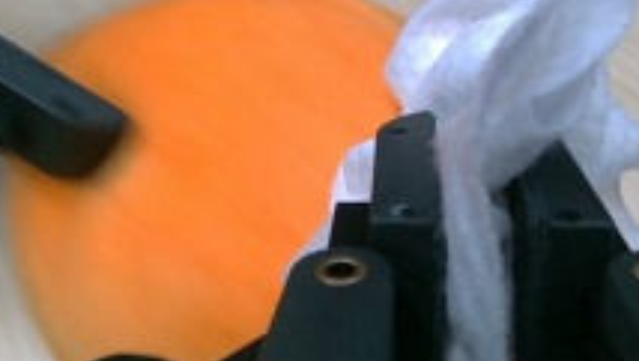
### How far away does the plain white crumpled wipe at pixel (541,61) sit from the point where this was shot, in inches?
About 3.1 in

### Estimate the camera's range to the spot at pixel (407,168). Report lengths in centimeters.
About 8.3 cm

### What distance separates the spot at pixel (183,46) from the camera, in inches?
About 5.6 in

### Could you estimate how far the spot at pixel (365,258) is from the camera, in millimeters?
About 70 mm

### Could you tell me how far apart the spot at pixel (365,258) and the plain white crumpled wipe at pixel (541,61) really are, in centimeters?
About 3.4 cm

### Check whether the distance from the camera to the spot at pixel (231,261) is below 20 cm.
Yes

